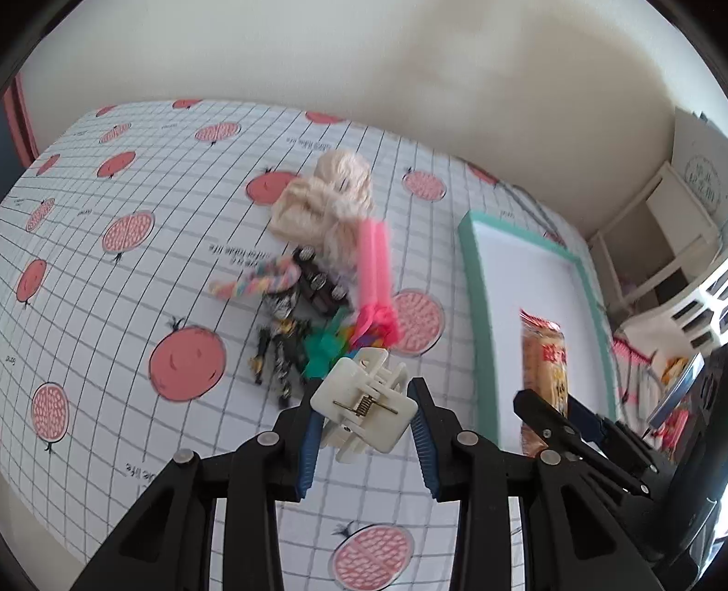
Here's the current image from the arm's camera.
Q: Camera distance of pixel 523,350, in inches?
A: 6.4 inches.
Q: Checking: how far is pixel 354,328 from my camera right now, in inches?
A: 8.0 inches.
Q: Pixel 126,370 — depth, in inches?
A: 6.7 inches.
Q: If I'm looking through this camera, how far away is pixel 317,310, in inches?
A: 8.8 inches.
